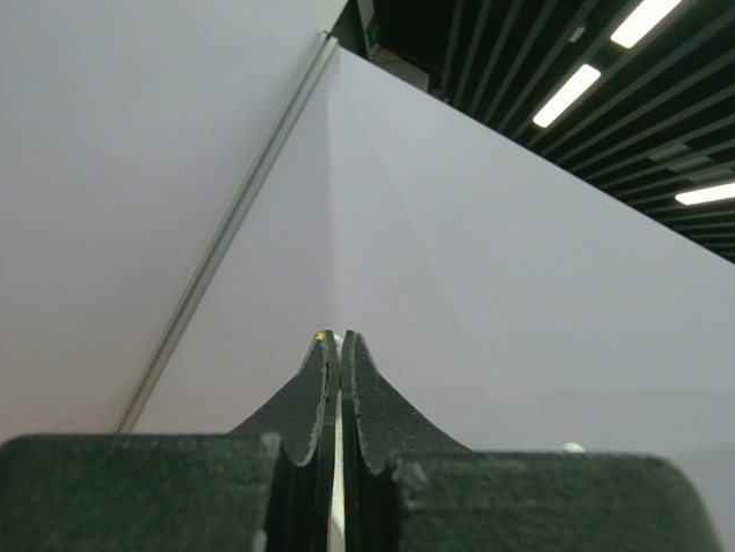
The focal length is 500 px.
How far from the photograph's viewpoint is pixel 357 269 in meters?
0.906

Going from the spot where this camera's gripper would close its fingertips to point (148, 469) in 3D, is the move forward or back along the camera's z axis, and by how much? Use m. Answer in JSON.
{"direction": "back", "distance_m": 0.118}

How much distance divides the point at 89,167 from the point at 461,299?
617 mm

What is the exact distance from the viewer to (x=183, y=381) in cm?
95.4

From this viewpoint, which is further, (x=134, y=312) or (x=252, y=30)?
(x=134, y=312)

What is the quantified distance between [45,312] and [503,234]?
69.9 centimetres

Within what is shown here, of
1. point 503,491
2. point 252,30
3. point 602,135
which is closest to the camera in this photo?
point 503,491

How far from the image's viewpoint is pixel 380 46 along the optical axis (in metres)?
3.813

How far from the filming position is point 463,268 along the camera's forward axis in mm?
885

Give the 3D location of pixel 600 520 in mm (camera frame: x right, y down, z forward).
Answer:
(14, 15, 31)

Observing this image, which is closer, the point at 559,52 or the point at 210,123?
the point at 210,123

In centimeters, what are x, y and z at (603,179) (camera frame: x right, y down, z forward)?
(174.1, -70.8, 374.0)

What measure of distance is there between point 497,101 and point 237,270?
3.233 m

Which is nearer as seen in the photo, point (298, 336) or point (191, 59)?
point (191, 59)

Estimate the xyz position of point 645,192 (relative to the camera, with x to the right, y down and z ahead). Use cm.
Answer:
(196.1, -58.7, 357.5)

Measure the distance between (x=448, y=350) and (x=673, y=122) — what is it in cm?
265.7

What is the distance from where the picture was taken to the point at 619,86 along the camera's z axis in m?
2.814

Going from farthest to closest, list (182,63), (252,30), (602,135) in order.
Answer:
(602,135) → (252,30) → (182,63)

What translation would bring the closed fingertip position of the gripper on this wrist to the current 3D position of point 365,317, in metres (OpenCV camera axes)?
(0.004, 0.057, 0.760)

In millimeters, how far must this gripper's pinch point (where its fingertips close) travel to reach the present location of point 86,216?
507

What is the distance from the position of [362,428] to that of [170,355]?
3.168ft

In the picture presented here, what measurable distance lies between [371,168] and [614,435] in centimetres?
63.0

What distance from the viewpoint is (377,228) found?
89.9 centimetres

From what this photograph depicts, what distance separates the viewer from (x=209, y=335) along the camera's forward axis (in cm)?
94.4

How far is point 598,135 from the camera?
331.1 centimetres

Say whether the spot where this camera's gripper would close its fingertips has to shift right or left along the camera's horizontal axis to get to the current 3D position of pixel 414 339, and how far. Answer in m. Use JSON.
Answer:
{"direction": "right", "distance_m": 0.091}

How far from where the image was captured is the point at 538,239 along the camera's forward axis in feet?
2.848
